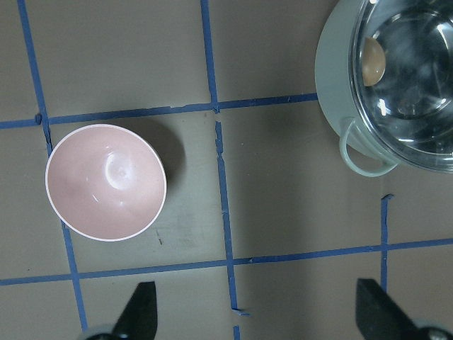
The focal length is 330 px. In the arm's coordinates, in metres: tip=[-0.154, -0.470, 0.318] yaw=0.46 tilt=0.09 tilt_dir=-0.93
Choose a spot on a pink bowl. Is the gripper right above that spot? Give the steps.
Pink bowl: at (106, 182)
Going straight down, the gripper lands at: (233, 168)
Error right in the picture ≈ -0.181 m
Error up in the picture ≈ -0.016 m
Picture right, in the arm's axes = (cos(yaw), sin(yaw)) = (cos(0.46), sin(0.46)) = (0.896, 0.444)
Picture up, in the arm's axes = (-sin(yaw), cos(yaw)) = (-0.444, 0.896)
Move = error right × picture right + error up × picture up = -0.181 × (0.896, 0.444) + (-0.016) × (-0.444, 0.896) = (-0.155, -0.095) m
Target = tip + move = (-0.154, -0.470) + (-0.155, -0.095) = (-0.309, -0.565) m
Length of the move = √((-0.155)² + (-0.095)²) = 0.182 m
Lined up (within 0.02 m)? 0.182 ≥ 0.02, so no
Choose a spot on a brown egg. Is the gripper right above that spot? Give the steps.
Brown egg: at (373, 58)
Going straight down, the gripper lands at: (233, 168)
Error right in the picture ≈ 0.166 m
Error up in the picture ≈ 0.143 m
Picture right, in the arm's axes = (cos(yaw), sin(yaw)) = (cos(0.46), sin(0.46)) = (0.896, 0.444)
Picture up, in the arm's axes = (-sin(yaw), cos(yaw)) = (-0.444, 0.896)
Move = error right × picture right + error up × picture up = 0.166 × (0.896, 0.444) + 0.143 × (-0.444, 0.896) = (0.085, 0.202) m
Target = tip + move = (-0.154, -0.470) + (0.085, 0.202) = (-0.069, -0.268) m
Length of the move = √(0.085² + 0.202²) = 0.219 m
Lined up (within 0.02 m)? 0.219 ≥ 0.02, so no
